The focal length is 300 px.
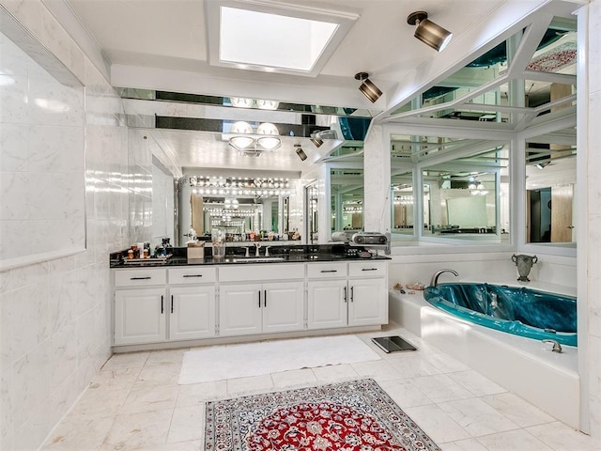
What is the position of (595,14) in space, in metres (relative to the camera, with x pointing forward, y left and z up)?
(1.68, -1.64, 1.17)

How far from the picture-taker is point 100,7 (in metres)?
2.03

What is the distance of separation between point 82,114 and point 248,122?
1539 mm

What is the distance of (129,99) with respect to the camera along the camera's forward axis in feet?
9.50

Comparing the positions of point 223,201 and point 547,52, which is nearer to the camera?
point 547,52

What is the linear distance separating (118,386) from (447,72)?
3549mm

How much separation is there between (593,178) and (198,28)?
2730 millimetres

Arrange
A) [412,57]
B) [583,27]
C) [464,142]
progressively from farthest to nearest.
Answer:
[464,142], [412,57], [583,27]

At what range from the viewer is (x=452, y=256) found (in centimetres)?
389

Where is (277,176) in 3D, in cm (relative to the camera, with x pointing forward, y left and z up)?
(365, 28, 60)

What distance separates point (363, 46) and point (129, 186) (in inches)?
99.7

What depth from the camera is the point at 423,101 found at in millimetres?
3271

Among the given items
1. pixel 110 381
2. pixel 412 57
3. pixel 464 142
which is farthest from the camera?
pixel 464 142

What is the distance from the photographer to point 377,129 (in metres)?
3.74

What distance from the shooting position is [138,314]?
2707 millimetres

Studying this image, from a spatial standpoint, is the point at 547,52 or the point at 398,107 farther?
the point at 398,107

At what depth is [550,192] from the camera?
3617 millimetres

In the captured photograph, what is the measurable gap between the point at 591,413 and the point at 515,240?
2.75 meters

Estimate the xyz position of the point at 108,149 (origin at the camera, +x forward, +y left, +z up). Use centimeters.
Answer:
(254, 161, 63)

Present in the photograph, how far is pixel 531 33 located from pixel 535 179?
2.32 m

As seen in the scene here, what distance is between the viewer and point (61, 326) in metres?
1.84

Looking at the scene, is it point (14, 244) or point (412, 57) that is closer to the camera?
point (14, 244)

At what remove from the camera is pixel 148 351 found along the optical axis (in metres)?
2.79
